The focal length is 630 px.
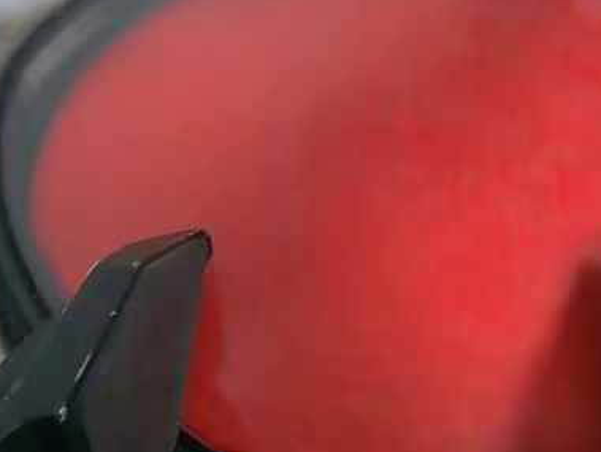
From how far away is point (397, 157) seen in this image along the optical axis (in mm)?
126

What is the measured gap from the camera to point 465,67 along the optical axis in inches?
5.47

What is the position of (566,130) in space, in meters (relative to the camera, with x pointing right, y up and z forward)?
(0.057, 0.020, 0.129)

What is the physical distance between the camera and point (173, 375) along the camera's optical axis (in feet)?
0.282

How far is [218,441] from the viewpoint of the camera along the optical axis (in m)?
0.096

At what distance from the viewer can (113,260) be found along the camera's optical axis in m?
0.082

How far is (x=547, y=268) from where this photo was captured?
108 millimetres

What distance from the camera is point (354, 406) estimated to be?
3.87 inches

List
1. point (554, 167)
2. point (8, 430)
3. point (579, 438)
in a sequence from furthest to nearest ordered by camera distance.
point (554, 167), point (579, 438), point (8, 430)

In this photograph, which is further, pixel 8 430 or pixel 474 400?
pixel 474 400

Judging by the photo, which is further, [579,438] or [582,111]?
[582,111]

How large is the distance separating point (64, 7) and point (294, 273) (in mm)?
94

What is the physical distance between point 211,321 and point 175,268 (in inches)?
0.83

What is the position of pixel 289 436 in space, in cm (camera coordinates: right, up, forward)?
(-0.1, -3.2, 9.6)

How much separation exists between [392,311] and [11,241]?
7.0 cm

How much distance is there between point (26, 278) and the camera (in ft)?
0.375

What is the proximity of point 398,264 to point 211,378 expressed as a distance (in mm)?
37

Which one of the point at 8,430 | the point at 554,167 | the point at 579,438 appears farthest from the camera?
the point at 554,167

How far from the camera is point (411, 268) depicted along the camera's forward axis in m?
0.111

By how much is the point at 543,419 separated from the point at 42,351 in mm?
70

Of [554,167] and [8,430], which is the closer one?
[8,430]

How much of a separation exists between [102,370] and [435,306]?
5.9 cm

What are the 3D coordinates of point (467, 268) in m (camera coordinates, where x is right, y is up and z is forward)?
(0.029, -0.008, 0.110)
